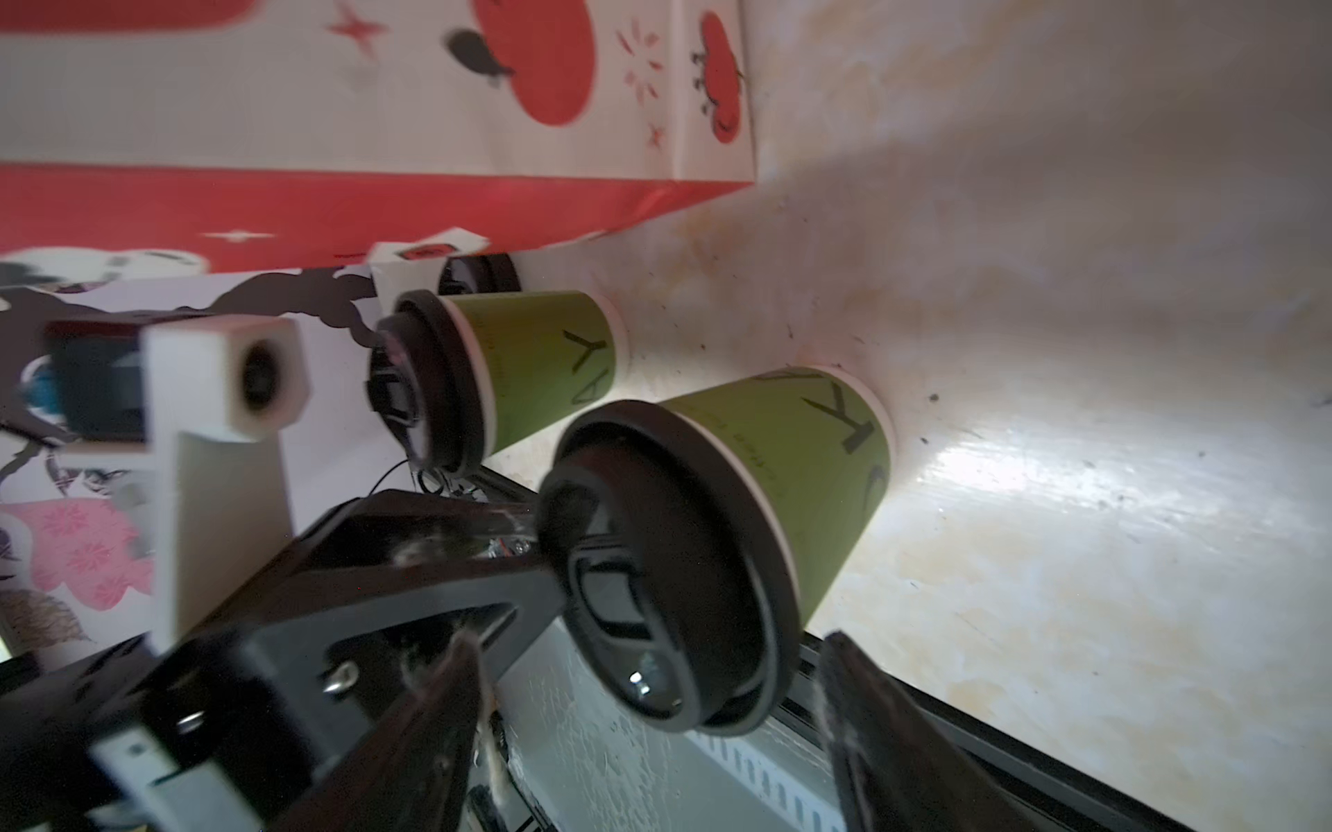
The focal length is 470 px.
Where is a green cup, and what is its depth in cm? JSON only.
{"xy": [483, 365], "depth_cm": 20.9}
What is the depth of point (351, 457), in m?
0.710
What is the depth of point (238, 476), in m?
0.144
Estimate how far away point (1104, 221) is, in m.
0.126
